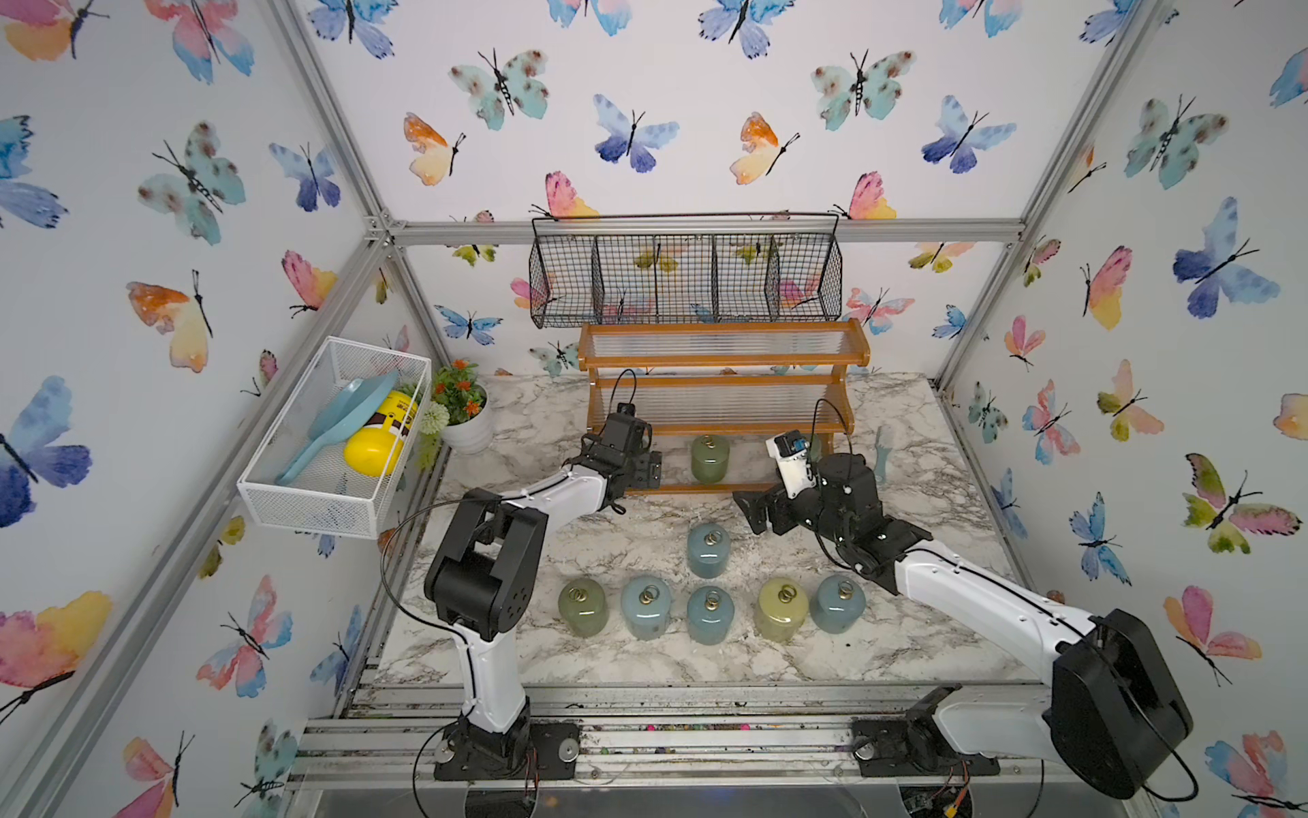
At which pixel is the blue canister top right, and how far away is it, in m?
(710, 610), 0.803 m
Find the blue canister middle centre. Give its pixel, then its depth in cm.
(838, 601), 82.2 cm
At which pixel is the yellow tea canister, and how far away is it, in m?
(782, 602), 0.806 m
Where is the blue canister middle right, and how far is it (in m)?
(708, 544), 0.873 m
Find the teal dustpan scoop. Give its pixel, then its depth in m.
(376, 388), 0.710 m
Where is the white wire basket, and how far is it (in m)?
(337, 461), 0.706 m
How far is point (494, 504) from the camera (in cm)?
55.2
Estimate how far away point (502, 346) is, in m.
1.18
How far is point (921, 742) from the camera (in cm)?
66.0
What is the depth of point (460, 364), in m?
1.00
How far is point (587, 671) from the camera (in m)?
0.83
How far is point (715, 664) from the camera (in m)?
0.84
